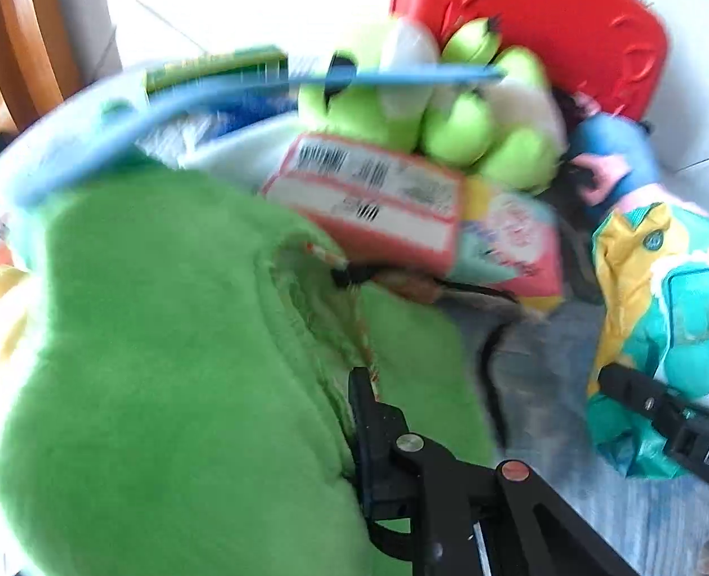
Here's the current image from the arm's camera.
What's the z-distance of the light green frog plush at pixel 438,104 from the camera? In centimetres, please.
19.0 centimetres.
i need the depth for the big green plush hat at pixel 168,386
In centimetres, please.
7.1 centimetres.
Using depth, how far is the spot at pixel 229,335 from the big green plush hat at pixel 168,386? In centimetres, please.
2.2 centimetres.
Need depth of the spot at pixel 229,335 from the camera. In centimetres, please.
8.7 centimetres.
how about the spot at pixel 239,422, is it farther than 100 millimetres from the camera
Nope.
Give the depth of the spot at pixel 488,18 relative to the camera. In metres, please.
0.190 metres.
